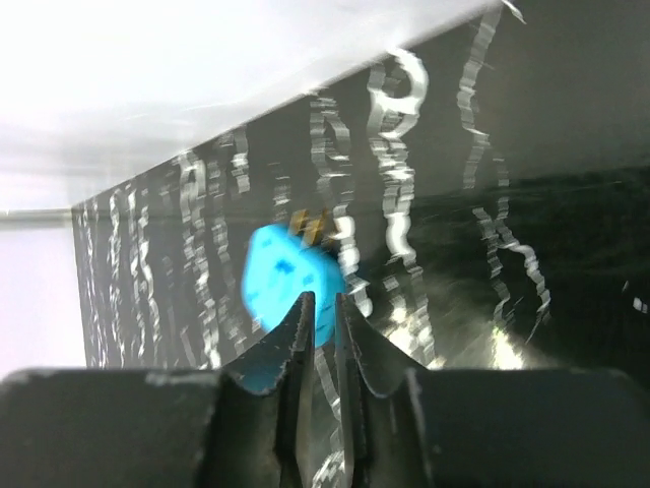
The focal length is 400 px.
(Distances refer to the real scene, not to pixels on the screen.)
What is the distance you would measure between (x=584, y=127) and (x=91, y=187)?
538mm

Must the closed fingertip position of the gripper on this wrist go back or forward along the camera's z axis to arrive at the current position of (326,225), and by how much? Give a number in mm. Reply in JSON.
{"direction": "forward", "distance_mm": 61}

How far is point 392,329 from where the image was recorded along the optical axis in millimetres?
183

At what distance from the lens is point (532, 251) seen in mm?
135

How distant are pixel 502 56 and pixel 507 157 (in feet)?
0.11

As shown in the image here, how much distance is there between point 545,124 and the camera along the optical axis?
5.05 inches

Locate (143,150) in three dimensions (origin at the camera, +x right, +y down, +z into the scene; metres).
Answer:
(-0.151, -0.080, 0.323)

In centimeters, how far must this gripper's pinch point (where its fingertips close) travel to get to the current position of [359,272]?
5.0

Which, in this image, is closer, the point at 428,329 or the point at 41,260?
the point at 428,329

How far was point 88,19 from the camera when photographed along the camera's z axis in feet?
0.45

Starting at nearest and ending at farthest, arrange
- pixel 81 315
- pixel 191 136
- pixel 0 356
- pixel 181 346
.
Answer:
pixel 191 136, pixel 181 346, pixel 0 356, pixel 81 315

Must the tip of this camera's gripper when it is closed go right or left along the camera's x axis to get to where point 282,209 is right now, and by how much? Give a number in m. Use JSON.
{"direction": "left", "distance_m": 0.026}

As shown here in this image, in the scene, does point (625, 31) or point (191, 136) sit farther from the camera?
point (191, 136)

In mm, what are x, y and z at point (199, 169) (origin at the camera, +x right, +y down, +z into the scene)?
(-103, -63, 315)

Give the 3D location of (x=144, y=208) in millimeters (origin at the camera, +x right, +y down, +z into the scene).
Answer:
(-194, -41, 417)

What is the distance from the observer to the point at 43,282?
2.363ft

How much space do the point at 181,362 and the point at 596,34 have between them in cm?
38.1

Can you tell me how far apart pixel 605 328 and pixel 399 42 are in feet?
0.43

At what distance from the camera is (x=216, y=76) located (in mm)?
189

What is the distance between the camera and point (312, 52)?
17.2cm

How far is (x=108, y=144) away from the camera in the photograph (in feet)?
0.98

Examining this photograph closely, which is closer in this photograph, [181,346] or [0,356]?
[181,346]

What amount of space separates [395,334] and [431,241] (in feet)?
0.15

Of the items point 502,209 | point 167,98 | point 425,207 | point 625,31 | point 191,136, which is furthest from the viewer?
point 191,136

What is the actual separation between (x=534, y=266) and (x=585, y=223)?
0.02m

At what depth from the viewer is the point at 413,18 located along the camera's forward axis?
0.15 m

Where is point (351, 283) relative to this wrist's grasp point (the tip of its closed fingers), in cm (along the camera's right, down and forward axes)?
(1.3, -0.2, 5.1)
